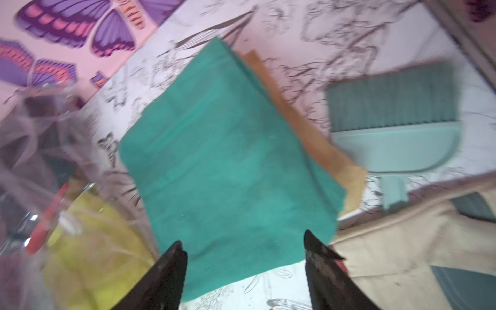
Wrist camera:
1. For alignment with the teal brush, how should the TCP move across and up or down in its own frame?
Go 6.8 inches right and 1.0 inches up.
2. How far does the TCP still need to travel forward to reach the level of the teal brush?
5.1 inches.
